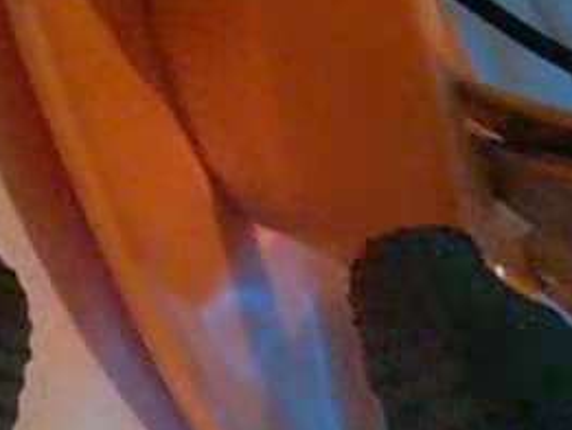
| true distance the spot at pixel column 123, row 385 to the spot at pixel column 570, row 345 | 7.8 centimetres |
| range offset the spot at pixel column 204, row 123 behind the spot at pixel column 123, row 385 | 3.4 centimetres |
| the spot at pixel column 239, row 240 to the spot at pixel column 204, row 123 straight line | 3.2 centimetres |
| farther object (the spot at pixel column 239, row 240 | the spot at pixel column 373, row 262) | the spot at pixel column 239, row 240 |
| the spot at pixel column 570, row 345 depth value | 8.0 centimetres |
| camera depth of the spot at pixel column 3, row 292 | 8.8 centimetres |
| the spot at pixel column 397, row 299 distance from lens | 9.3 centimetres |
